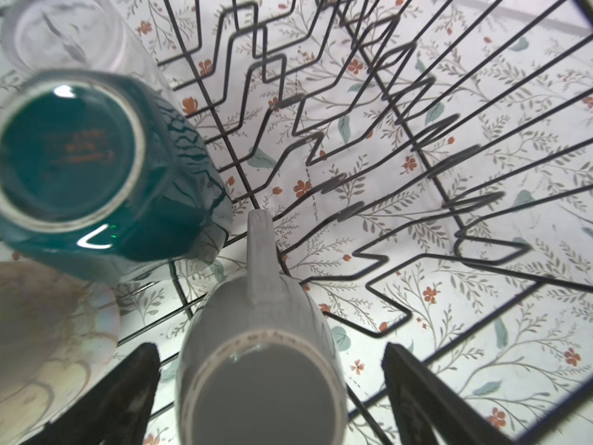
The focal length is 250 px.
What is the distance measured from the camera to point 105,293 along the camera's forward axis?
0.517 ft

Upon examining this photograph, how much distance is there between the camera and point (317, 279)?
220mm

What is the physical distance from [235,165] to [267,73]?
93 mm

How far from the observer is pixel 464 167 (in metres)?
0.262

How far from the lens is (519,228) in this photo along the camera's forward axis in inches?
10.34

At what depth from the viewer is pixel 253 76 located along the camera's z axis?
23.6cm

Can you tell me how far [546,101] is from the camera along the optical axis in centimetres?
29.2

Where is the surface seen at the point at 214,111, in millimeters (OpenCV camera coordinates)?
(-77, -97, 224)

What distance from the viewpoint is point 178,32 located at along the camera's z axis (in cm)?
22.8

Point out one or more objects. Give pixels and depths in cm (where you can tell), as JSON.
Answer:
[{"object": "clear glass", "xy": [60, 34]}, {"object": "teal mug", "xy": [73, 165], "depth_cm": 7.2}, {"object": "black wire dish rack", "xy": [421, 157]}, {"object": "grey mug", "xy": [262, 366]}]

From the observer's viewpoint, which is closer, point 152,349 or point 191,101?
point 152,349

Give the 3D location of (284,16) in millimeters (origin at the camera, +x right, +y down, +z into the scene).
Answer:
(-14, -196, 250)

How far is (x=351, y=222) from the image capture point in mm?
232

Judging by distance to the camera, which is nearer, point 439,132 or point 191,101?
point 191,101

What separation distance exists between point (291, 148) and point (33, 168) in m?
0.187

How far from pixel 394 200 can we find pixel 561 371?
0.663ft

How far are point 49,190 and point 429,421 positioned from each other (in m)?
0.130

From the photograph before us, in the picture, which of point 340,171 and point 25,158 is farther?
point 340,171
